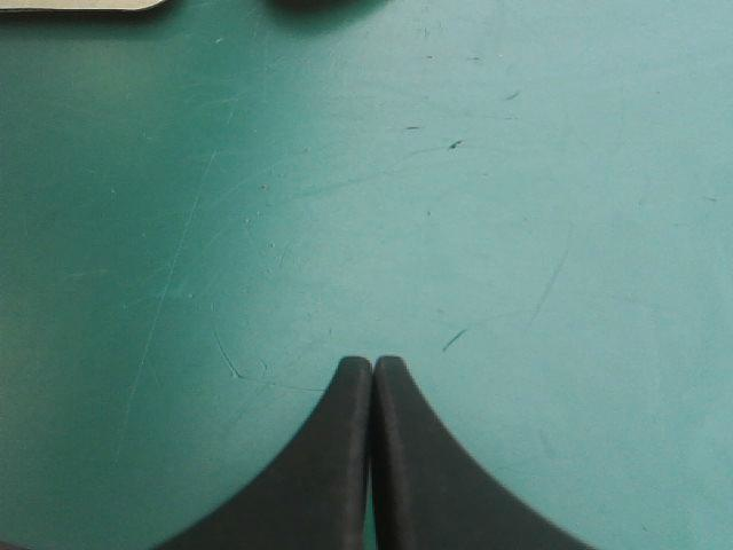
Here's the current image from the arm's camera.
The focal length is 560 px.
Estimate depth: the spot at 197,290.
20.8 cm.
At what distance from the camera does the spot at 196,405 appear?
19.6 cm.
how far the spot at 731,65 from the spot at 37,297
29.2 cm.
